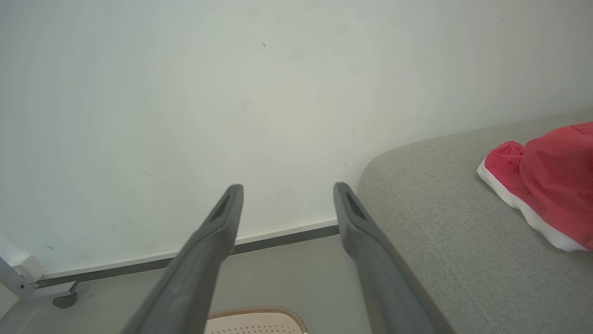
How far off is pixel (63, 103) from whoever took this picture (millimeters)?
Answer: Looks like 536 mm.
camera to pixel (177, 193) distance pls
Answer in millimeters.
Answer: Looks like 667 mm.
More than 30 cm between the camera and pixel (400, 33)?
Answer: yes
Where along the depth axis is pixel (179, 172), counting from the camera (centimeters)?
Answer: I'd estimate 63.7 cm.
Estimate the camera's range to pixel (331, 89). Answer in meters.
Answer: Maybe 0.561 m.
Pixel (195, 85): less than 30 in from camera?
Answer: yes
